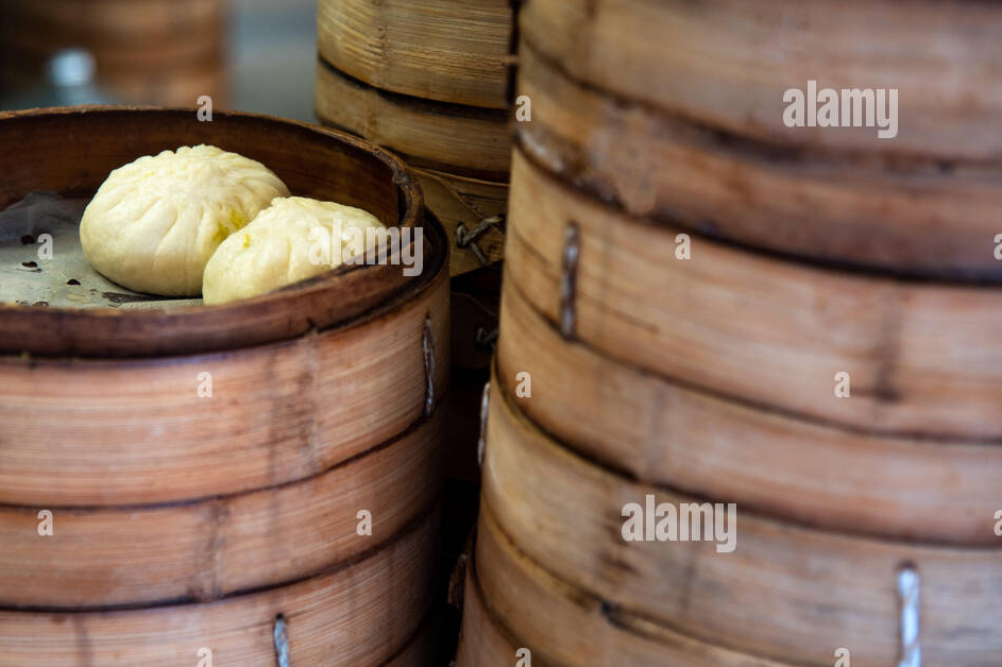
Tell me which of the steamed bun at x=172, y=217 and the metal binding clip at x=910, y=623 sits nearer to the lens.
That's the metal binding clip.
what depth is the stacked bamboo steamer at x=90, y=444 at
Estimated at 78 cm.
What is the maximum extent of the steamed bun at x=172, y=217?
I'd guess 9 cm.
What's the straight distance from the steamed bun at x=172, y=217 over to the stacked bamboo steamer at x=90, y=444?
I'd say 17 cm.
